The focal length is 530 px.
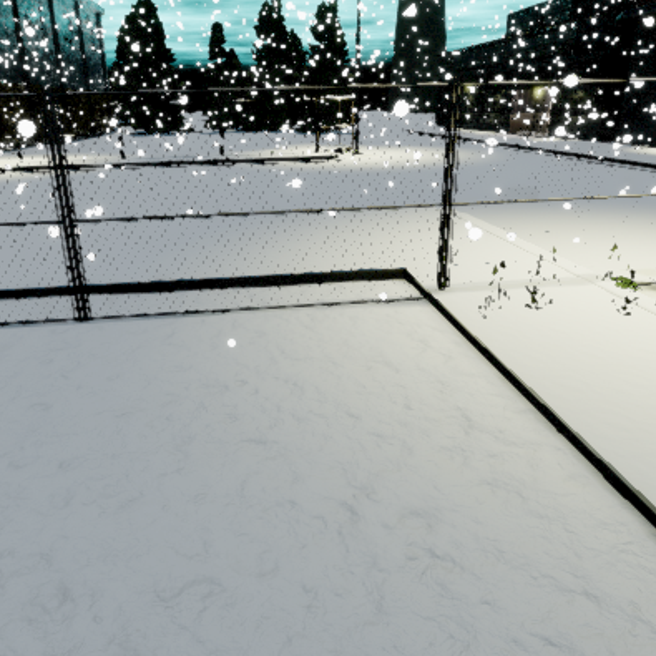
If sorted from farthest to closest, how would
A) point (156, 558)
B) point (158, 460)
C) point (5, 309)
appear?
point (5, 309) → point (158, 460) → point (156, 558)

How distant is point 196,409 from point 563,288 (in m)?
5.71

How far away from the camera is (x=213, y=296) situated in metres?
8.22

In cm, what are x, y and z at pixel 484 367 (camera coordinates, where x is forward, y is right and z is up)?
(606, 170, -41)

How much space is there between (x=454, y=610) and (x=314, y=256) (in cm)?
714

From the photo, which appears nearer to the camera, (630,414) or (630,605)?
(630,605)

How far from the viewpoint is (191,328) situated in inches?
278

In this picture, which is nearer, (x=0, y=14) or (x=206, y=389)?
(x=206, y=389)

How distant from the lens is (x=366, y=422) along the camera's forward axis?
504 centimetres

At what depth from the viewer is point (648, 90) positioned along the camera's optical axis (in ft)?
101

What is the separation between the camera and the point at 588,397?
5193 millimetres

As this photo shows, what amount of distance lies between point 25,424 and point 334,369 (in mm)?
3145

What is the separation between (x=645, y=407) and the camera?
16.6 ft

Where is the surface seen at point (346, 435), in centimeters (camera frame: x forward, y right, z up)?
(484, 14, -93)

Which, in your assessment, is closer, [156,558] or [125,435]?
[156,558]

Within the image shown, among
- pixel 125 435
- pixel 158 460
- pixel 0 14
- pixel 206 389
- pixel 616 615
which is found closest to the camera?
pixel 616 615

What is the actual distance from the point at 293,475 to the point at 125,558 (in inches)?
53.3

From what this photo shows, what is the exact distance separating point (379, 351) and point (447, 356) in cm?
78

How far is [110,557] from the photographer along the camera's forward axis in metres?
3.57

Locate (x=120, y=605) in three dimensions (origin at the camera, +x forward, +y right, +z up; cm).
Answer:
(325, -125, -163)

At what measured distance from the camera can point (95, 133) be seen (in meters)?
62.6

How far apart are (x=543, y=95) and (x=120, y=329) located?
151 feet

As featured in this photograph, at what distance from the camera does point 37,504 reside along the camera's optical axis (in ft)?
13.1
